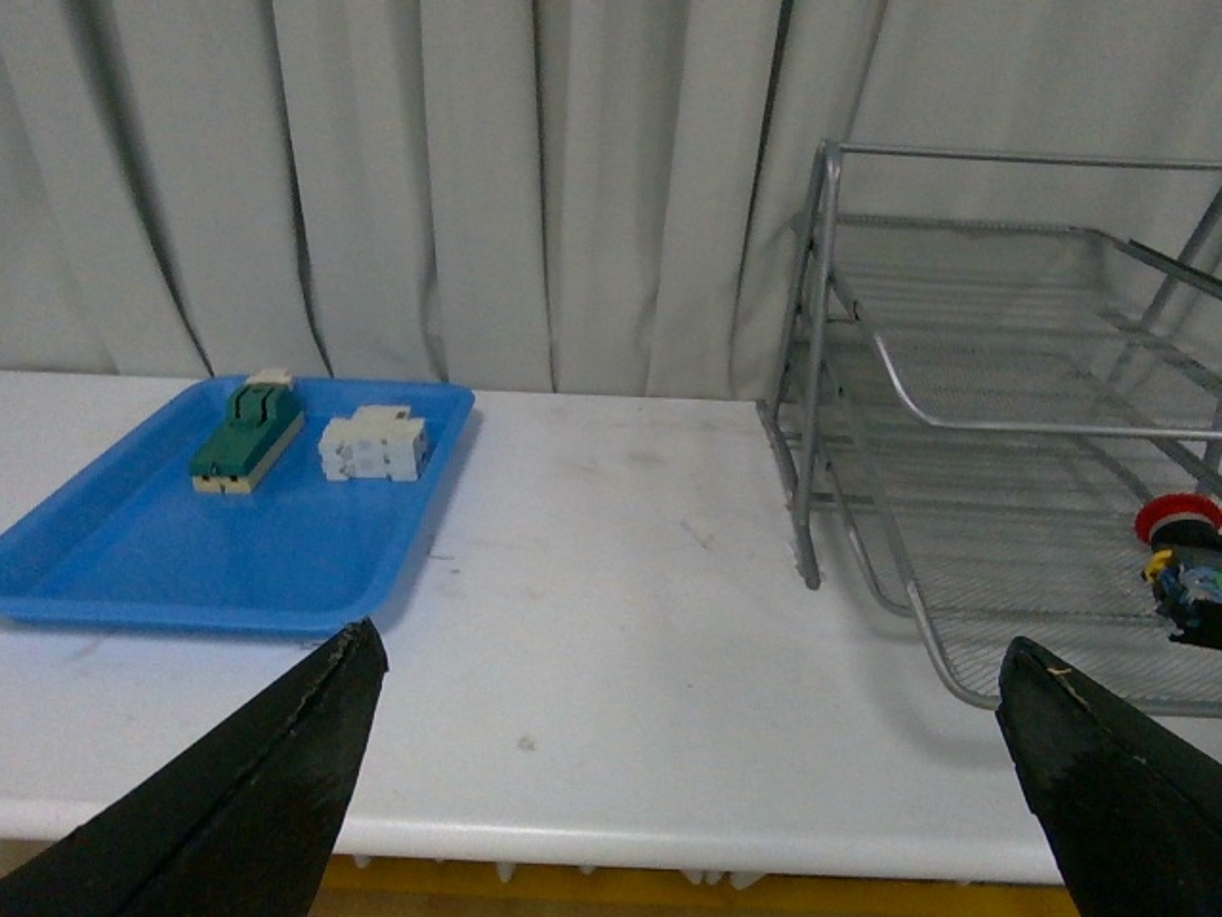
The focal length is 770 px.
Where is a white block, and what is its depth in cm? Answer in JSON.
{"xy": [373, 442], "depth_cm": 59.8}
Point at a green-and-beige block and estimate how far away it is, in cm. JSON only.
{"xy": [243, 430], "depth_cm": 62.1}
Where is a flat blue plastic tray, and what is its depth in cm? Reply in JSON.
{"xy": [134, 556], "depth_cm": 52.6}
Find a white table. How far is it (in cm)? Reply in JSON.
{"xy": [611, 556], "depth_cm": 54.0}
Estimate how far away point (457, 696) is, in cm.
42.8
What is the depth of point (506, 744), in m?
0.401
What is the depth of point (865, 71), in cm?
57.9
